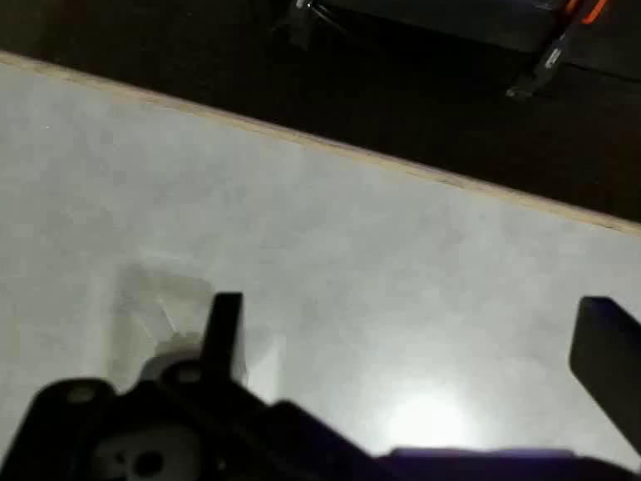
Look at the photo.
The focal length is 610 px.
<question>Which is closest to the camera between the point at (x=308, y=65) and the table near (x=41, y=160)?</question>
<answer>The table near (x=41, y=160)</answer>
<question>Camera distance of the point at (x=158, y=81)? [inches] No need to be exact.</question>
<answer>Around 54 in</answer>
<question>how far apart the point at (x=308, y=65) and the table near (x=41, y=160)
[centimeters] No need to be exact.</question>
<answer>Around 81 cm</answer>
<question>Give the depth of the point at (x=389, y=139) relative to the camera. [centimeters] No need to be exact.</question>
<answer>Around 134 cm</answer>
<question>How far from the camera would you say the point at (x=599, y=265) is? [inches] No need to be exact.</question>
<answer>Around 24 in</answer>
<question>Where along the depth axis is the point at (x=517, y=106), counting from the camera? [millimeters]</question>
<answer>Around 1306 mm</answer>
